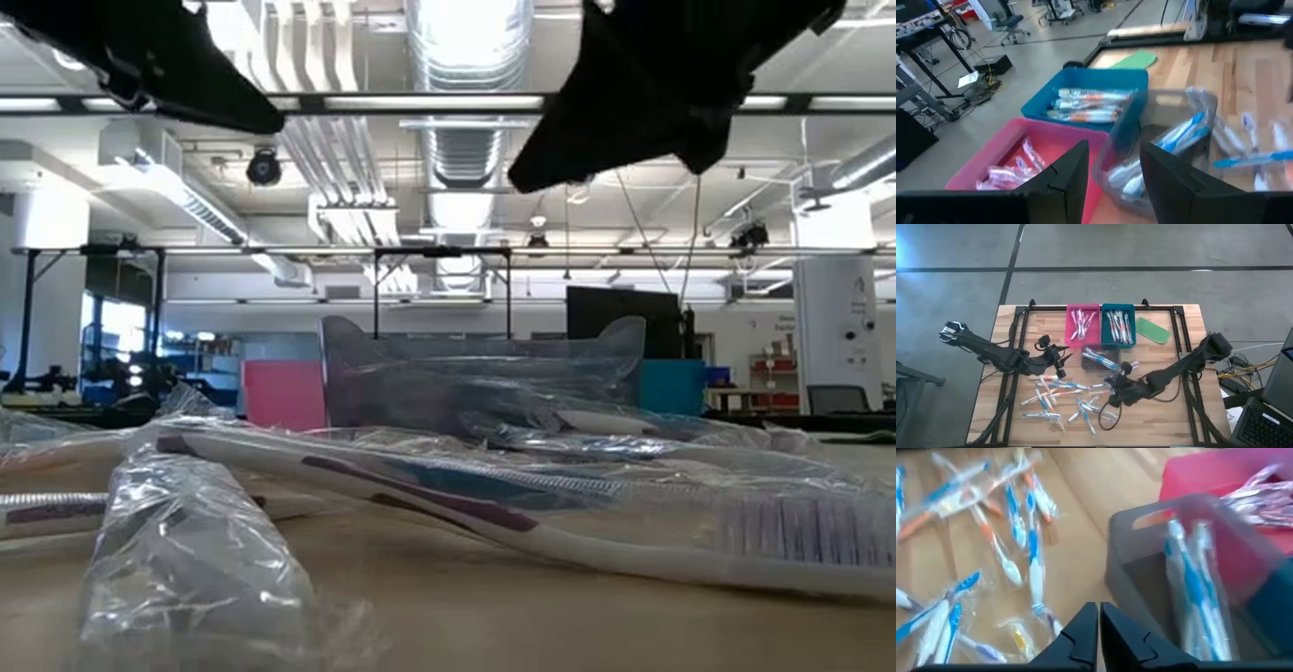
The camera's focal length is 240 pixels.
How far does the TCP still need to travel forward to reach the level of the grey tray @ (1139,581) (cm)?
16.6
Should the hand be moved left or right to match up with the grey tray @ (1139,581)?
right
